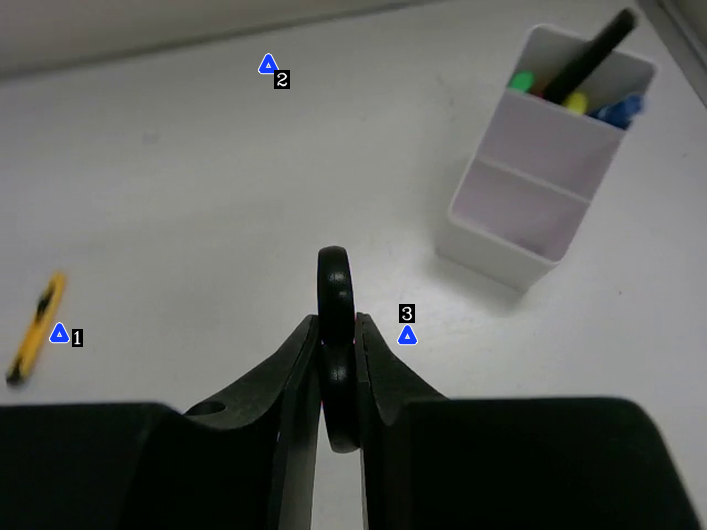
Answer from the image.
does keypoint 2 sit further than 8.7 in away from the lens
Yes
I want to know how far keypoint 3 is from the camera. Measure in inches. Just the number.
14.8
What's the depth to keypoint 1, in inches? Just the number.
14.8
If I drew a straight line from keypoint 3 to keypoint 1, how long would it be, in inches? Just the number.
11.9
